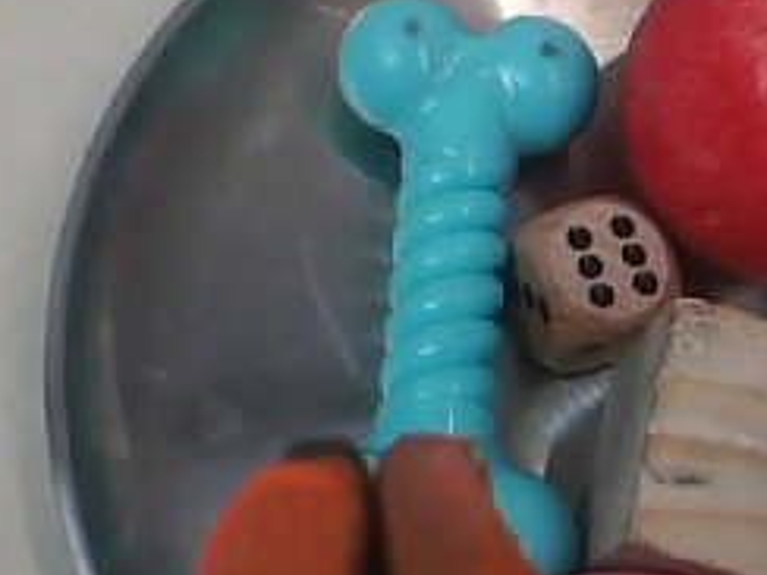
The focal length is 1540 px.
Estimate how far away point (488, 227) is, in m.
0.32
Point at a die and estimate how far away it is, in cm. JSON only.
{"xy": [595, 262], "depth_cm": 31.7}
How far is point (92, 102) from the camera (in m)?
0.35
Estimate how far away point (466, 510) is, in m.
0.10
